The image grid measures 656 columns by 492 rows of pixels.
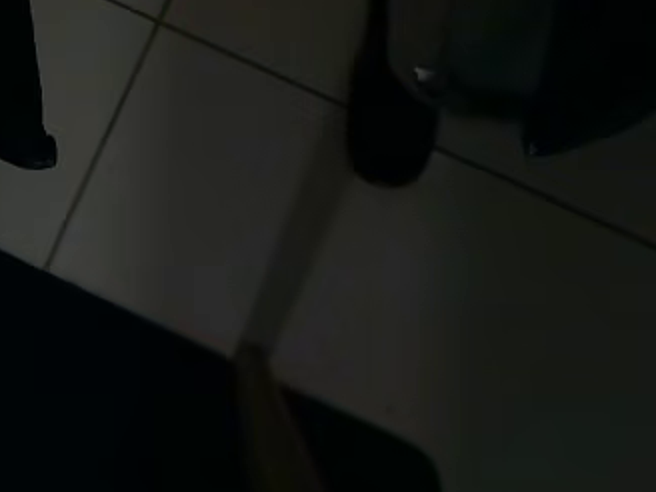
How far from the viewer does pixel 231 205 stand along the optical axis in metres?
0.651

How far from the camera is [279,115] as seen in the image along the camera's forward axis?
0.646 metres

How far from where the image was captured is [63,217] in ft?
2.137

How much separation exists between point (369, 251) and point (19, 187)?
0.300m

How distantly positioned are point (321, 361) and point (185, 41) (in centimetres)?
28.6

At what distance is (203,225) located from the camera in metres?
0.651

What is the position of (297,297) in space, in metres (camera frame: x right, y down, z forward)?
(-0.026, 0.042, 0.655)

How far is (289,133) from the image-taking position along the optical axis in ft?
2.123

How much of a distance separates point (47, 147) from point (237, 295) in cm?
56.3

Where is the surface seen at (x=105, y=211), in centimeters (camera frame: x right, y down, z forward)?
(-18.8, -3.0, 65.1)

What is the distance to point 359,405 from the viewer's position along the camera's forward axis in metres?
0.661

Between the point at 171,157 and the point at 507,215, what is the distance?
0.276 metres

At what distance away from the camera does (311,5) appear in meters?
0.640

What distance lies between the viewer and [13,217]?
0.651 metres

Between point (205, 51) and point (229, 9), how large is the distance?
0.039 m

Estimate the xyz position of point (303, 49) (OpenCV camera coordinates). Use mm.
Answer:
(-21, -159, 643)

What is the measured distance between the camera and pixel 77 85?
645 millimetres

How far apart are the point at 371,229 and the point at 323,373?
12.5cm
